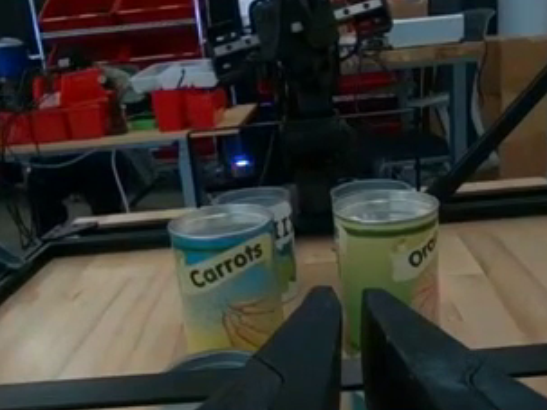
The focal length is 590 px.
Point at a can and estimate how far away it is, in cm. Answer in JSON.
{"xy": [221, 233], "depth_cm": 34.5}
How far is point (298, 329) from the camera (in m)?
0.085
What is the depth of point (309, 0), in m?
0.555
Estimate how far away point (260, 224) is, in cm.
35.6
